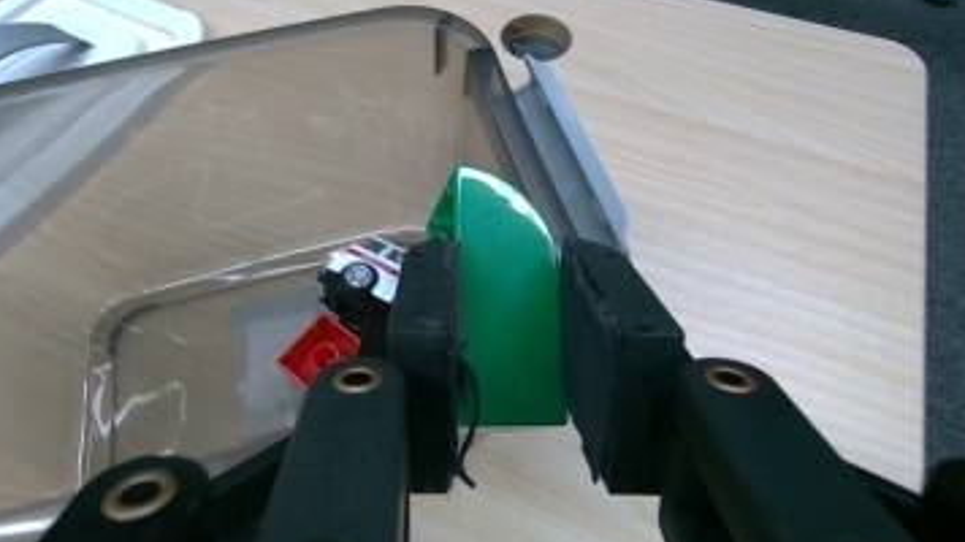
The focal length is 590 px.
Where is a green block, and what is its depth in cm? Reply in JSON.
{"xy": [483, 215], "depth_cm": 11.7}
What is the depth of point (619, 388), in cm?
7.7
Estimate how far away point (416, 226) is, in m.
0.33
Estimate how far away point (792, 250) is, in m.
0.32
